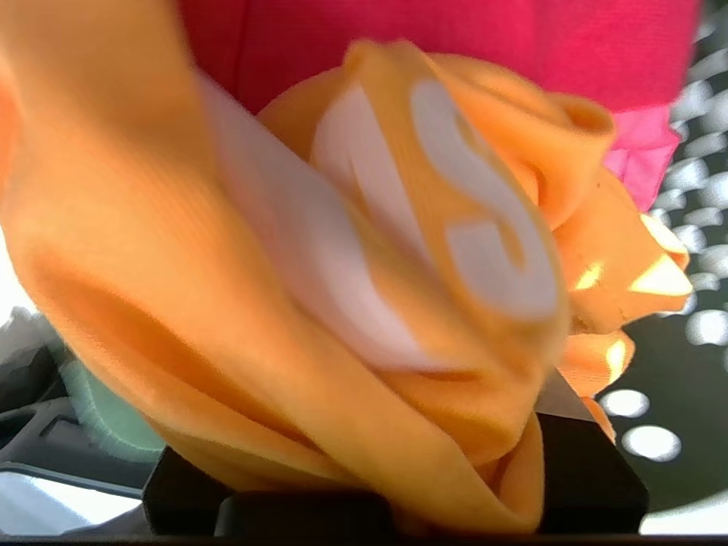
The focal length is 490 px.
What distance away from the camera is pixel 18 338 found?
0.541 metres

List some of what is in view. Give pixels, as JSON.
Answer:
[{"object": "yellow garment", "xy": [305, 303]}]

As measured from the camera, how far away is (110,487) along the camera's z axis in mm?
365

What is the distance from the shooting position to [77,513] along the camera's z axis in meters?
0.372

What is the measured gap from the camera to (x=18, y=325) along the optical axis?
536mm

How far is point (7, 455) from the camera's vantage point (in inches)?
14.53

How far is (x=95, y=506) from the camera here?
1.216 feet

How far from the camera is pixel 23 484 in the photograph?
35.9 cm

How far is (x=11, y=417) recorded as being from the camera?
42.0 cm
